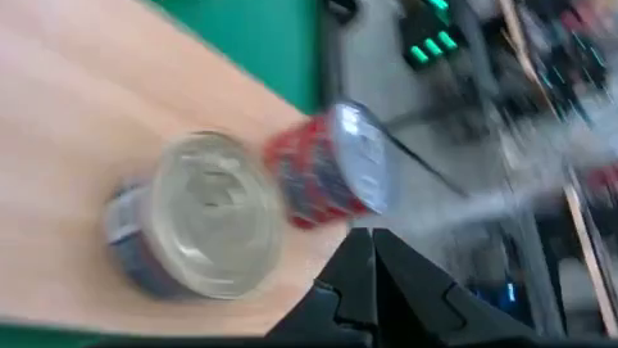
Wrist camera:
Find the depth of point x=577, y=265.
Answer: About 2521 mm
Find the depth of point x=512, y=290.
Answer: About 2492 mm
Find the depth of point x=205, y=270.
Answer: About 193 mm
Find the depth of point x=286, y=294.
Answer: About 287 mm
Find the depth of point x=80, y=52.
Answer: About 225 mm
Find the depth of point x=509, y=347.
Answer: About 40 mm
